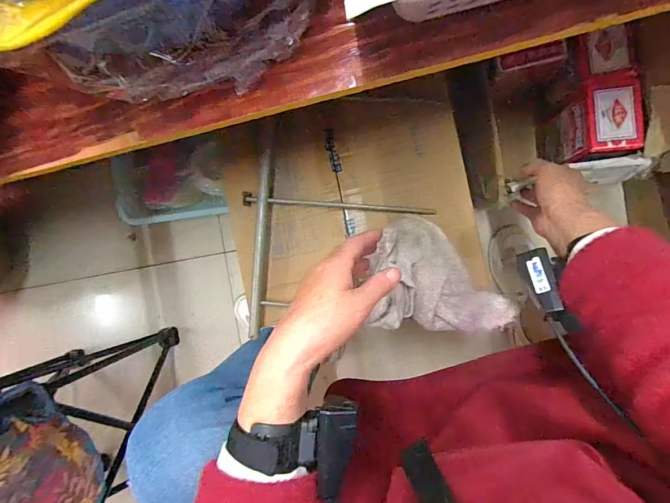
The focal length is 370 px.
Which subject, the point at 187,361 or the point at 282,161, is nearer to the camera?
the point at 282,161

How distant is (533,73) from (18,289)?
46.51 inches

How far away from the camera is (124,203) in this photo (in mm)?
731

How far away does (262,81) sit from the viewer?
272 millimetres

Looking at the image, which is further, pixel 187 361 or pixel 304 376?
pixel 187 361

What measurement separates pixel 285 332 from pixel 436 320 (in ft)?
0.711

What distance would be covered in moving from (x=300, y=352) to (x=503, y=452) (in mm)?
245

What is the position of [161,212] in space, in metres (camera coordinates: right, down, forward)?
(-0.359, -0.080, 0.760)

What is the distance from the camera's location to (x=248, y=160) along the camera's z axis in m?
0.499

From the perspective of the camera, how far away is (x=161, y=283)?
818 millimetres

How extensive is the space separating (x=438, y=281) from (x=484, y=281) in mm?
84

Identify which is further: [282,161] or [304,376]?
[282,161]

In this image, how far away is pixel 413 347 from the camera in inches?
29.68

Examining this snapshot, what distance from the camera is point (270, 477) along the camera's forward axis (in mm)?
256

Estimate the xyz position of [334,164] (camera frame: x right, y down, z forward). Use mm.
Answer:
(0, -117, 498)

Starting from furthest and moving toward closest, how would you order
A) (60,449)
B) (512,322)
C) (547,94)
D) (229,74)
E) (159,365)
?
(159,365) → (60,449) → (547,94) → (512,322) → (229,74)

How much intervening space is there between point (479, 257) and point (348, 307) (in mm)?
250

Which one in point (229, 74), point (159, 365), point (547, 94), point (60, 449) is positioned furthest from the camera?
point (159, 365)

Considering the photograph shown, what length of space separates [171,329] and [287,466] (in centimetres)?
64.8

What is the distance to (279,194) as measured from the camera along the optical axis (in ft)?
1.659

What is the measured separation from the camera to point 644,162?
482mm

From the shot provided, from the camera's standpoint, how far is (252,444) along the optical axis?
0.261 metres

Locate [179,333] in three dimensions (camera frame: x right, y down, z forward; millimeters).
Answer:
(-351, 186, 832)
